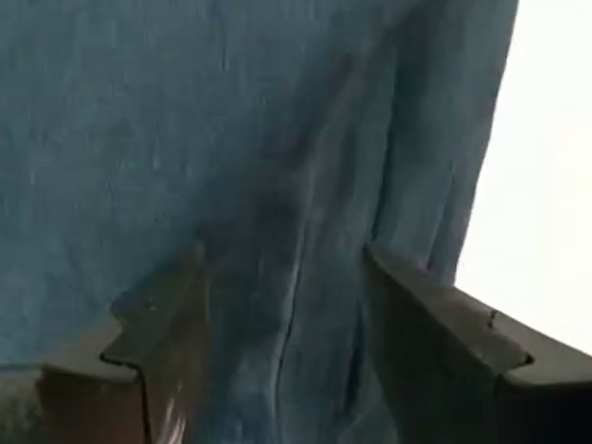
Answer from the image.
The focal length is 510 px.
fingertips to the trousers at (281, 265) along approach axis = 0.7 inches.
